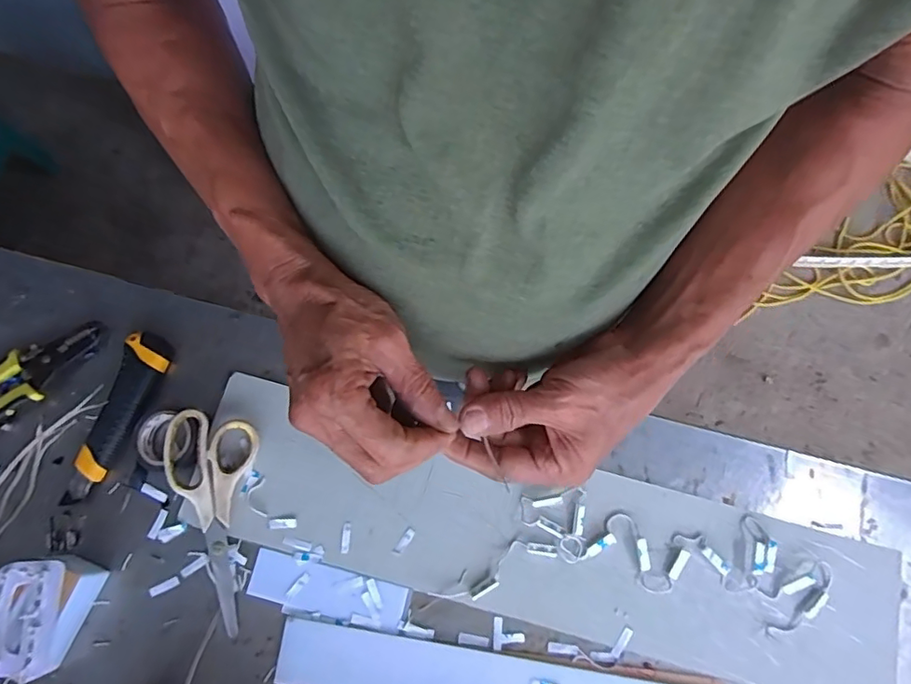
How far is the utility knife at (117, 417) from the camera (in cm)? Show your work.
Edge pixels: (149, 333), (77, 503)
Real span across the view ≈ 16.8 cm
Span in pixels = √((149 - 77)² + (503 - 333)²) = 185 px
Focal length ≈ 550 px
Depth = focal length · real span / span in pixels = 550 · 16.8 / 185 = 49.9 cm
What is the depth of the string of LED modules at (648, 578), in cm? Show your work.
Edge pixels: (432, 594), (831, 578)
Real span across the view ≈ 33.9 cm
Span in pixels = √((831 - 432)² + (594 - 578)²) = 399 px
Depth = focal length · real span / span in pixels = 550 · 33.9 / 399 = 46.7 cm
